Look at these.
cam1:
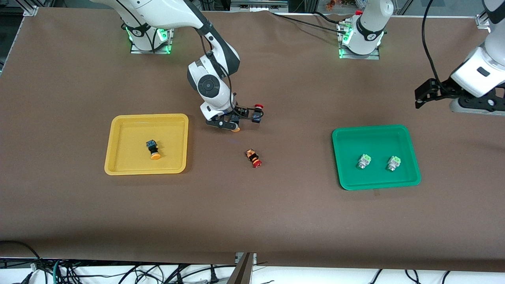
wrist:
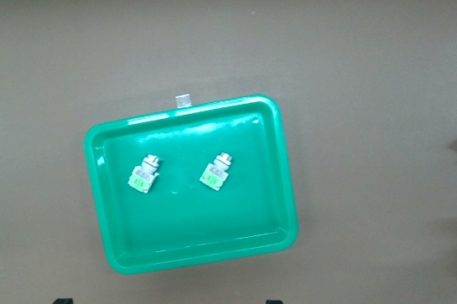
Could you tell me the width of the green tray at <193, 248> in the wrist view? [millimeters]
Approximately 332 millimeters
